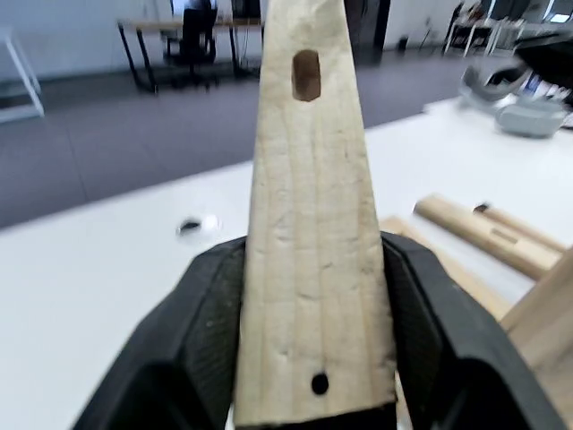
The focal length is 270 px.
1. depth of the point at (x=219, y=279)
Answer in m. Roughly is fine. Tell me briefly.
Somewhere near 0.07 meters.
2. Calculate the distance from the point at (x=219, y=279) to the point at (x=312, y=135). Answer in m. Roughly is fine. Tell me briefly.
About 0.06 meters.
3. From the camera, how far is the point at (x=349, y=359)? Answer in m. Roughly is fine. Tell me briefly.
Depth: 0.07 meters.
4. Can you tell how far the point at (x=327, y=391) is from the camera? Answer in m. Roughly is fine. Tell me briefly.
Close to 0.06 meters.
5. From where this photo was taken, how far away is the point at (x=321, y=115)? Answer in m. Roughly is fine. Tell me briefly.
Close to 0.09 meters.
